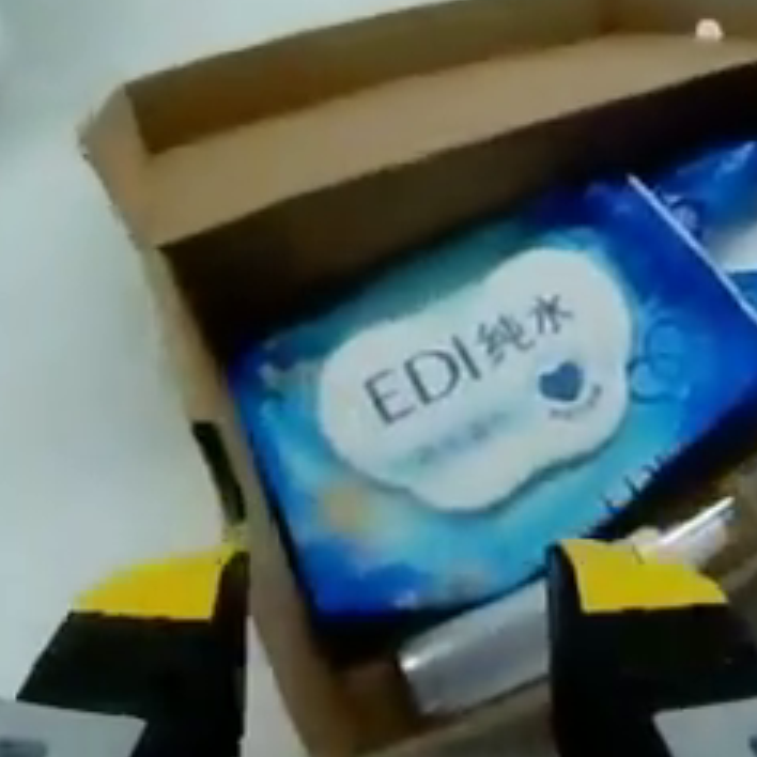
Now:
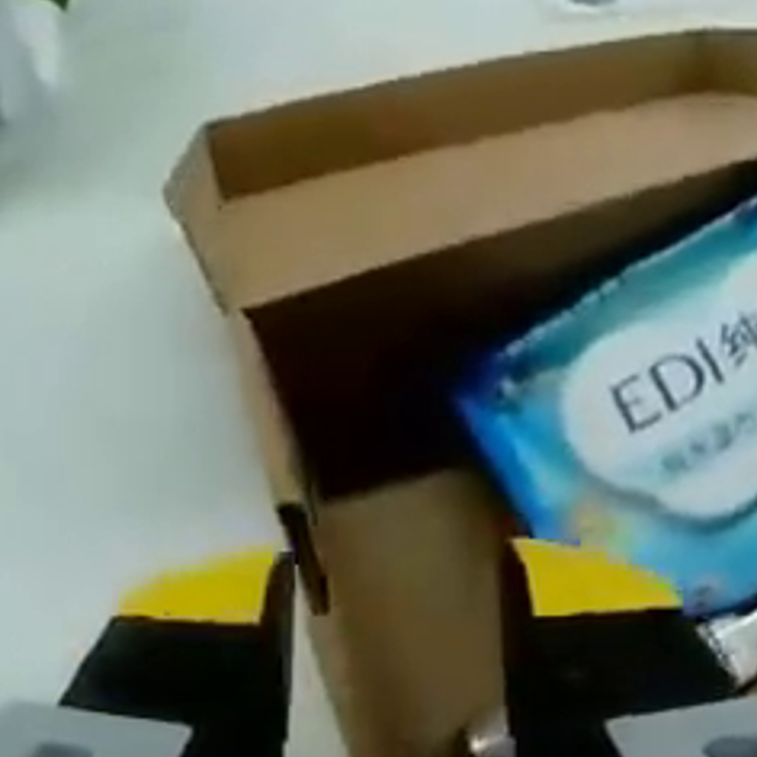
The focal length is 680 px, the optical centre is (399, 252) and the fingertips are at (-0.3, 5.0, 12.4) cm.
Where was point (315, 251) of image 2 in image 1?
[231, 191]
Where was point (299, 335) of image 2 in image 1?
[216, 268]
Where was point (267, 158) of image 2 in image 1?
[189, 111]
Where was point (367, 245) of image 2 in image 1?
[280, 182]
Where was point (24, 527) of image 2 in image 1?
out of view
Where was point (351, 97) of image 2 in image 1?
[268, 49]
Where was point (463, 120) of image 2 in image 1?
[378, 66]
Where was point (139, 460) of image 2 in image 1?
[75, 408]
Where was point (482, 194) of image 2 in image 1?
[393, 133]
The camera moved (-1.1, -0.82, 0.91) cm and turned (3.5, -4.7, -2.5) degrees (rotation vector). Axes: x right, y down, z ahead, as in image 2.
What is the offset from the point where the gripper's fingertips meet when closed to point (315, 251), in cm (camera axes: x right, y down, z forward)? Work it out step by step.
In image 1: (231, 191)
Lens distortion: too large to triangulate
Depth by eye ≈ 22.4 cm
Right of the camera = (x − centre x) × depth ÷ focal length = (315 − 399) × 22.4 ÷ 680 = -2.8 cm
Down from the camera = (y − centre y) × depth ÷ focal length = (251 − 252) × 22.4 ÷ 680 = 0.0 cm
Offset = (right, down, depth) − fingertips = (-2.8, 0.0, 22.4) − (-0.3, 5.0, 12.4) = (-2.5, -5.0, 10.0) cm
Between the fingers? no
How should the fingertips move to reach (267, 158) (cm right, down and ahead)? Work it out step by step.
In image 1: (189, 111)
Lens distortion: too large to triangulate
Depth by eye ≈ 32.8 cm
Right of the camera = (x − centre x) × depth ÷ focal length = (267 − 399) × 32.8 ÷ 680 = -6.4 cm
Down from the camera = (y − centre y) × depth ÷ focal length = (158 − 252) × 32.8 ÷ 680 = -4.5 cm
Offset = (right, down, depth) − fingertips = (-6.4, -4.5, 32.8) − (-0.3, 5.0, 12.4) = (-6.1, -9.5, 20.4) cm
Between the fingers? no
